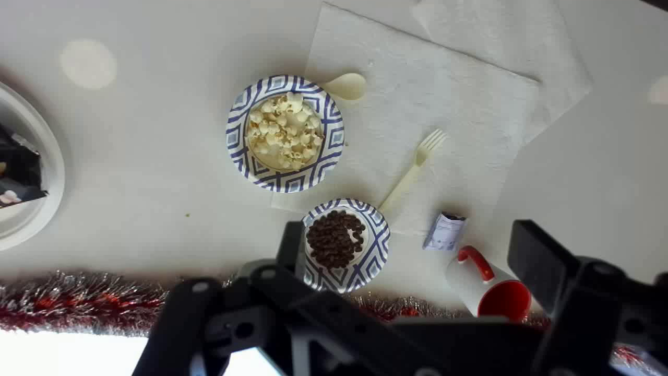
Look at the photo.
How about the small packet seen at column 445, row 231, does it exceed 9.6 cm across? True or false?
False.
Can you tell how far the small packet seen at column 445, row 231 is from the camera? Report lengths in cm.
About 60.5 cm.
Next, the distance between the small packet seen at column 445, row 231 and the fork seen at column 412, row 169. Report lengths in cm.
About 11.4 cm.
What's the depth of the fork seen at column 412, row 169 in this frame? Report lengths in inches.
About 22.8 in.
